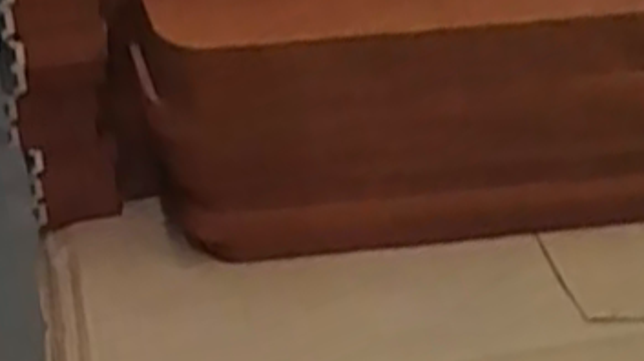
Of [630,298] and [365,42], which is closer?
[365,42]

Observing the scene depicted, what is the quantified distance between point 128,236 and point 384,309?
121mm

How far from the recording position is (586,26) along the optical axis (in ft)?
1.456

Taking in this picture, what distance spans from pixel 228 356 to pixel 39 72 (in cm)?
13.7

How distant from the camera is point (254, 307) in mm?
478

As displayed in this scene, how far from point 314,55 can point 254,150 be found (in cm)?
5.3

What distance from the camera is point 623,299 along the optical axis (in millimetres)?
498

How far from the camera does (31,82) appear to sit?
17.52 inches

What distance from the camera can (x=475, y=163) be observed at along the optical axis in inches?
19.13

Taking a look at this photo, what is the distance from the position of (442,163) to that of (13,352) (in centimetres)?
91.8

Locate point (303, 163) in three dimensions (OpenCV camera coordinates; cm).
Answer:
(-0.7, -0.7, 45.7)

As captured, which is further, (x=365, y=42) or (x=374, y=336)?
(x=374, y=336)

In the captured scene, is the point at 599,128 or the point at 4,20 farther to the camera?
the point at 599,128

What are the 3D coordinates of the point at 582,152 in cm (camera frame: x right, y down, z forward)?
(11.6, -1.2, 49.7)

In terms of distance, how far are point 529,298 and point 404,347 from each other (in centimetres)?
6.8

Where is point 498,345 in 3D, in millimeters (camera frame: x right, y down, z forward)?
(75, 70, 472)

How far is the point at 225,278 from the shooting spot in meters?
0.489

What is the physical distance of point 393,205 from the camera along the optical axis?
49.3 cm

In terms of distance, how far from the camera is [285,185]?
0.464 meters

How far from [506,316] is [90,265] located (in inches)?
7.23

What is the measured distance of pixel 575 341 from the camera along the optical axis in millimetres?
478
